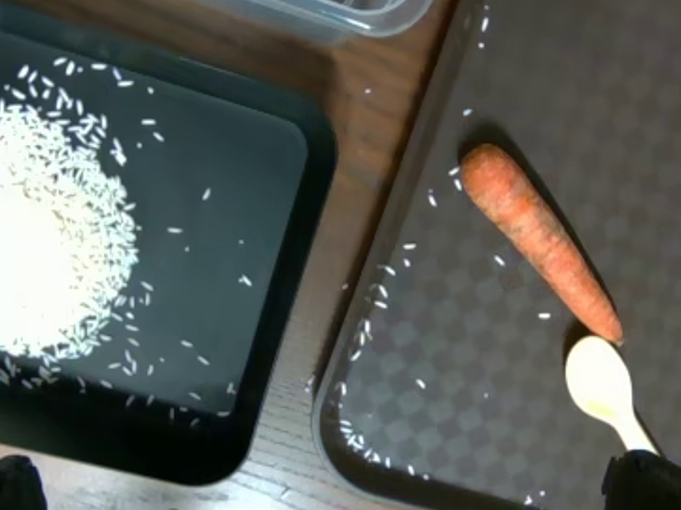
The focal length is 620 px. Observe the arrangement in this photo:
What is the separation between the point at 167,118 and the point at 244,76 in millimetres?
42

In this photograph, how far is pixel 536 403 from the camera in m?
0.339

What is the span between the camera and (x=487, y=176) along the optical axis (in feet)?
0.980

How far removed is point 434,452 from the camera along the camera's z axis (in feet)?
1.105

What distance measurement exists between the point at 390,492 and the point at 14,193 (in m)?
0.247

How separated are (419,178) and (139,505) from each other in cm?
22.9

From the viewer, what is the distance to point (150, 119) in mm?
290

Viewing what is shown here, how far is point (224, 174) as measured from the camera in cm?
29.9

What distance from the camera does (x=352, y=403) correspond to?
1.070 ft

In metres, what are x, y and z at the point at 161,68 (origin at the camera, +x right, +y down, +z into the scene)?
(-0.084, -0.087, 0.286)

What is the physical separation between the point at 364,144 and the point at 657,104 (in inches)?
6.00

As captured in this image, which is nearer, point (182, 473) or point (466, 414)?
point (182, 473)

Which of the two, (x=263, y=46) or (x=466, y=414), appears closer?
(x=263, y=46)

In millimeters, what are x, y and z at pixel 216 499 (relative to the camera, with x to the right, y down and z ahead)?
(-68, 134, 330)

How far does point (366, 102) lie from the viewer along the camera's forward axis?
30.3 centimetres

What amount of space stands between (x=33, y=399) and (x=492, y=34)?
292 mm

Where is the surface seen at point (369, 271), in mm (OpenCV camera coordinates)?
(14, 8, 315)

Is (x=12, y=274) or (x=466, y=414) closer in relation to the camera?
(x=12, y=274)

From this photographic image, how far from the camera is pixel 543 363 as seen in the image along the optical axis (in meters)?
0.335

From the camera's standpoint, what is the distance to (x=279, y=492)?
1.092 ft

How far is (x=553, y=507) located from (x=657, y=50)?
9.99 inches
